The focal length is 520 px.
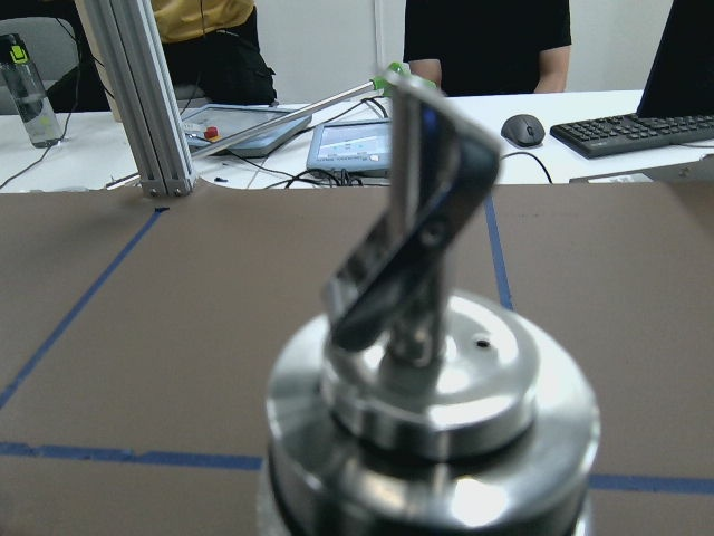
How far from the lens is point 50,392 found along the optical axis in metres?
0.400

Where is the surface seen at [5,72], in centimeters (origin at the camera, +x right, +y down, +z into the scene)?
(-75.2, -41.3, 109.1)

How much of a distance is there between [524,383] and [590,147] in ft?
2.883

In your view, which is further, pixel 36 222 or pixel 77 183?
pixel 77 183

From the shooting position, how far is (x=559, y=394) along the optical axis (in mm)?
167

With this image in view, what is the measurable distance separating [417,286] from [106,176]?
1.014 meters

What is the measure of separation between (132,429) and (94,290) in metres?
0.197

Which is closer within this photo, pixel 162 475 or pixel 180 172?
pixel 162 475

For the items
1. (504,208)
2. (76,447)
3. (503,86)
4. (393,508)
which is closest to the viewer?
(393,508)

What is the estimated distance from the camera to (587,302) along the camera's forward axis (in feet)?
1.458

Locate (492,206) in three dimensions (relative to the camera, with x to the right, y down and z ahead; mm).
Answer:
(154, -69, 592)

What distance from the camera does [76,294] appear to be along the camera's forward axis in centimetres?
50.8

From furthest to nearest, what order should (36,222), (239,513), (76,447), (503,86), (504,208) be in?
(503,86), (36,222), (504,208), (76,447), (239,513)

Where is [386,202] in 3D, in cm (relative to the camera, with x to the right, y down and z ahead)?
(3.4, -7.6, 62.0)

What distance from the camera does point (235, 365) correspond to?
1.345 feet

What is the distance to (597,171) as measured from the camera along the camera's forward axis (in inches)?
34.42

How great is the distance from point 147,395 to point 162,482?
0.081 metres

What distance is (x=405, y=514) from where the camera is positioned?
14.1cm

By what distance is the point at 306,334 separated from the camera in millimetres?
195

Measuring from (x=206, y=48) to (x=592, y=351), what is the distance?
4.806 feet

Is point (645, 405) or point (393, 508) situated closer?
point (393, 508)

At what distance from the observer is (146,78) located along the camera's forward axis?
1.892 feet
